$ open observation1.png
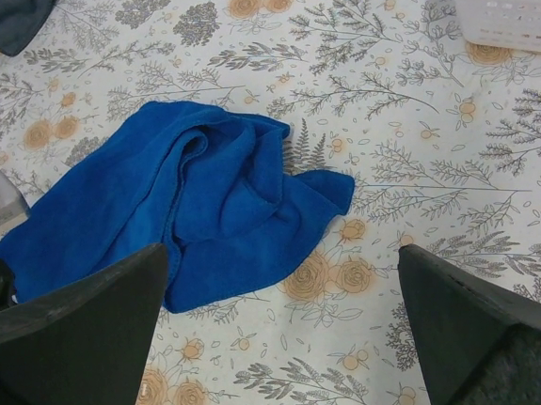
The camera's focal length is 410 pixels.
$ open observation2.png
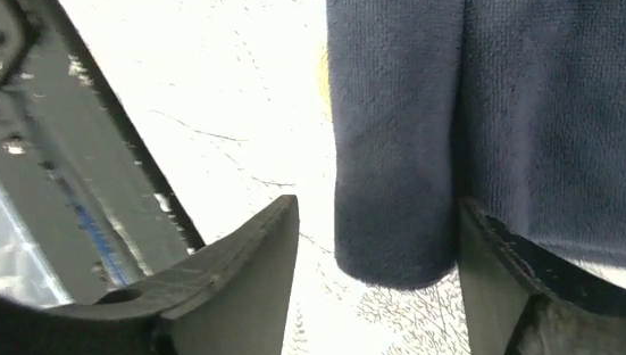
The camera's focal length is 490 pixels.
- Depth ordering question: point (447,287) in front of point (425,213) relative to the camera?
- nope
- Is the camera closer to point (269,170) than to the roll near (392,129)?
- nope
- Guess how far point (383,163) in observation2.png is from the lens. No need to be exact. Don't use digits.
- one hundred thirty-one millimetres
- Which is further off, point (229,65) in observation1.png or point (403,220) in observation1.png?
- point (229,65) in observation1.png
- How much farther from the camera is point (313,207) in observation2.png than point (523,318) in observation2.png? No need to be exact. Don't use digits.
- one hundred twenty-eight millimetres
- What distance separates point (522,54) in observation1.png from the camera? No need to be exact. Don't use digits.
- three hundred forty-nine millimetres
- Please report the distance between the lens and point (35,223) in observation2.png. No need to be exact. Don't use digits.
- three hundred ten millimetres
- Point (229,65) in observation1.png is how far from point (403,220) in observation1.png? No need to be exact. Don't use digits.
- two hundred forty-seven millimetres
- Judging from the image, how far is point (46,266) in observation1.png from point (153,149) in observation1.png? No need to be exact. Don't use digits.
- one hundred seventy-four millimetres
